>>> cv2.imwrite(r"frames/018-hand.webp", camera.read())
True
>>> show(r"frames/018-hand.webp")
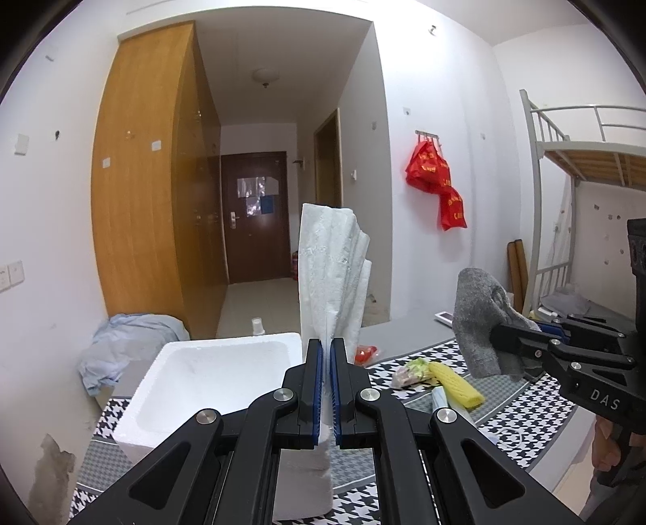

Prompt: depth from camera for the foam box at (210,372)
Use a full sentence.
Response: The depth of the foam box at (210,372) is 0.28 metres.

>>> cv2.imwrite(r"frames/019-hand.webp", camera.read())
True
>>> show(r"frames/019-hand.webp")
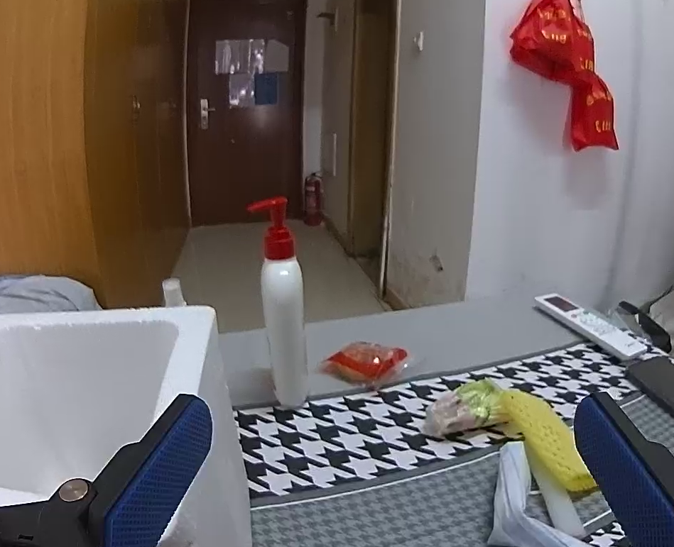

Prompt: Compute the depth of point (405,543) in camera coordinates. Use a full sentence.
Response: The distance between the camera and point (405,543) comes out to 0.27 metres.

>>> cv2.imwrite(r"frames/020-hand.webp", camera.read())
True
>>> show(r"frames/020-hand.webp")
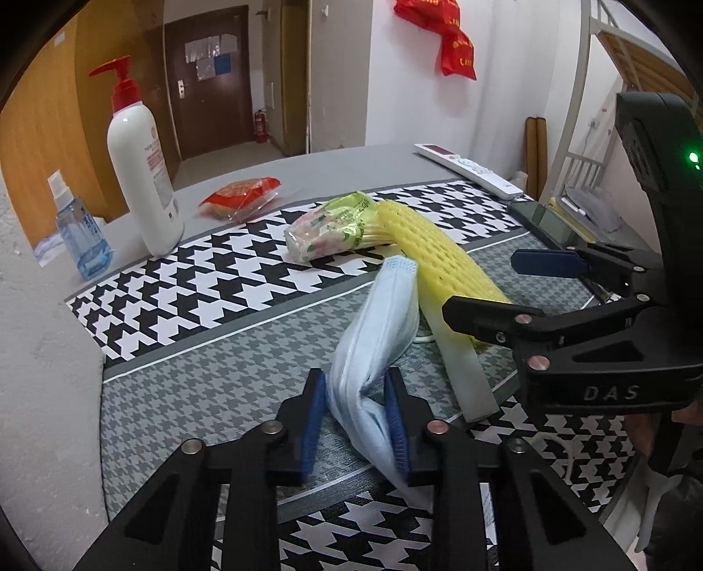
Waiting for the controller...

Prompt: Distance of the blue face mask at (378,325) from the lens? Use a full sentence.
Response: Seen from the camera, the blue face mask at (378,325) lies at a depth of 0.12 metres.

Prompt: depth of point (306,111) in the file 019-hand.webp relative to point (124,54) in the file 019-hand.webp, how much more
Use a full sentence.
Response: Seen from the camera, point (306,111) in the file 019-hand.webp lies further off than point (124,54) in the file 019-hand.webp by about 2.19 metres.

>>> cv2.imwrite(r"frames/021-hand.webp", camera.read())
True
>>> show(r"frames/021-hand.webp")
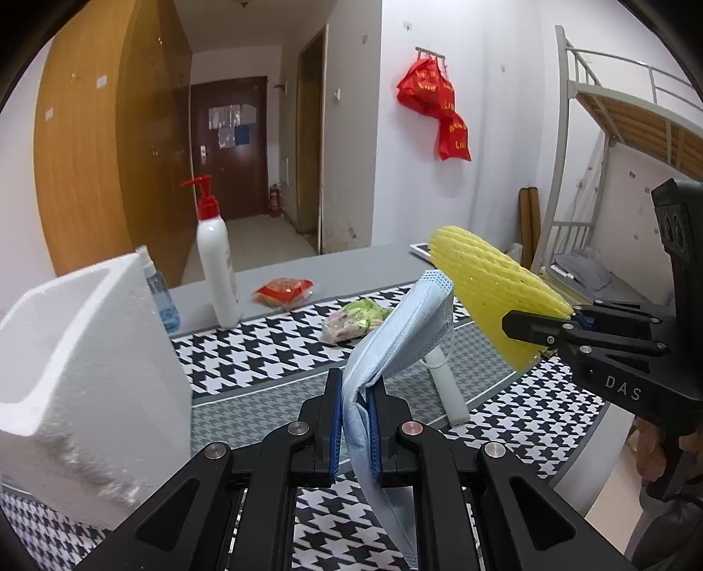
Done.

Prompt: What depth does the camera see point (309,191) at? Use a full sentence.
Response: The depth at point (309,191) is 2.58 metres.

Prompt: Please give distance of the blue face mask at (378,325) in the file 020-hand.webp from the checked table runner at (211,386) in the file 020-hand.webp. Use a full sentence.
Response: The straight-line distance between the blue face mask at (378,325) in the file 020-hand.webp and the checked table runner at (211,386) in the file 020-hand.webp is 0.10 metres.

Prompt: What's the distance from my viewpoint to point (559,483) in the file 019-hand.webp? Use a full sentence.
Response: The z-distance from the camera to point (559,483) in the file 019-hand.webp is 0.28 metres.

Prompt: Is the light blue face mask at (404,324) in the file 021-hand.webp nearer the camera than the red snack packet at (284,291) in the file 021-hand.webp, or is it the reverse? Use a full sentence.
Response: For the light blue face mask at (404,324) in the file 021-hand.webp versus the red snack packet at (284,291) in the file 021-hand.webp, closer to the camera is the light blue face mask.

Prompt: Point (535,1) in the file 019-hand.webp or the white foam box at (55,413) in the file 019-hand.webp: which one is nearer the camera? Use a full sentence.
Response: Depth-wise, of point (535,1) in the file 019-hand.webp and the white foam box at (55,413) in the file 019-hand.webp, the nearer is the white foam box at (55,413) in the file 019-hand.webp.

